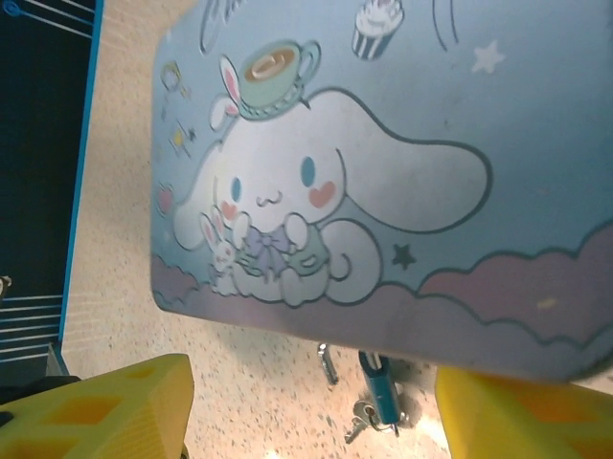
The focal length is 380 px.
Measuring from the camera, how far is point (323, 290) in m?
0.10

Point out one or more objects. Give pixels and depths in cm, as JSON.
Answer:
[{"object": "key", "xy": [359, 421], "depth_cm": 17.8}, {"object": "tin box", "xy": [383, 172], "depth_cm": 8.4}, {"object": "padlock", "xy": [378, 392], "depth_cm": 14.7}]

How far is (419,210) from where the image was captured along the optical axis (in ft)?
0.26

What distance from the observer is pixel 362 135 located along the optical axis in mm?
88

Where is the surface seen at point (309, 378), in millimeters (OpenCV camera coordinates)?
(1, 79, 203)

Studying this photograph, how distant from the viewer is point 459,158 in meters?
0.07

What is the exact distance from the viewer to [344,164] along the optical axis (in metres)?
0.09

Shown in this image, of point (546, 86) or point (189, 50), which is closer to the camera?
point (546, 86)

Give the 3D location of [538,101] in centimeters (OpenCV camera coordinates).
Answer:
(3.9, -2.3, 6.3)

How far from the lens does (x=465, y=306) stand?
0.234ft

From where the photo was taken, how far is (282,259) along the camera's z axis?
0.11m

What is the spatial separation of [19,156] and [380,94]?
65.6 cm

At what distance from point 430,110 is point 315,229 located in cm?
4.0

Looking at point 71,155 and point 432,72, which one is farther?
point 71,155

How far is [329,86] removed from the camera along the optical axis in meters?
0.10

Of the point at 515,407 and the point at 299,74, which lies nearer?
the point at 515,407

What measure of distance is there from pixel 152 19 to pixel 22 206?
15.23 inches
